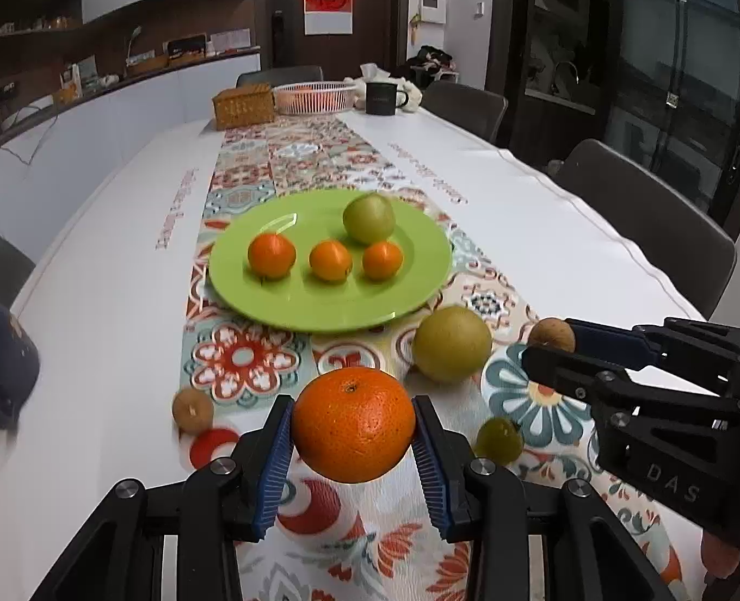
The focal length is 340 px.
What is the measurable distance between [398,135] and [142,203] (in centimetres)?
52.4

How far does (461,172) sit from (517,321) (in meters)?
0.341

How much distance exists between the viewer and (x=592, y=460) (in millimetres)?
170

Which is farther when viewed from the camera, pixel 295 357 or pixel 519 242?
pixel 519 242

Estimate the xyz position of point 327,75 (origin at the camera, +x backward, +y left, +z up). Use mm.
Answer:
(-1977, 274, 1609)

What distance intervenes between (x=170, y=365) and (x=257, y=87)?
2.939 feet

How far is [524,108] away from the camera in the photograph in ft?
5.452

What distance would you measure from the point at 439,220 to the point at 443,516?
35.4 cm

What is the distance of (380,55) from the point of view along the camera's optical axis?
1.963 metres

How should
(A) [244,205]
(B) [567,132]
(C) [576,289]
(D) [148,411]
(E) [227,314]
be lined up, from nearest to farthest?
(D) [148,411] → (E) [227,314] → (C) [576,289] → (A) [244,205] → (B) [567,132]

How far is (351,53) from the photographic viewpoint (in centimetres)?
190.5

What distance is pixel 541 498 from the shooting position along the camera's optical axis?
66 mm

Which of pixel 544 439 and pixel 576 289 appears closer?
pixel 544 439

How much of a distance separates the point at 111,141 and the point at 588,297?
2.082 meters

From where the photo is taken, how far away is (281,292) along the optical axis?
264 mm

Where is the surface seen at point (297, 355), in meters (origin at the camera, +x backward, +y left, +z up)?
(-0.230, 0.051, -0.039)

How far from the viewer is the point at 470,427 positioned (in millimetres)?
193

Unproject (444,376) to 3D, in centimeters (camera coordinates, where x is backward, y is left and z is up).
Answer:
(-19.7, -4.6, -4.6)

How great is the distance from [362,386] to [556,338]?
0.105 metres

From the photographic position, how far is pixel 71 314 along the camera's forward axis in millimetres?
247

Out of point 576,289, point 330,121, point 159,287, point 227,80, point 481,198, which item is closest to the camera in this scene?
point 159,287

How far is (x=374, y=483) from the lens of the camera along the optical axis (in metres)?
0.166
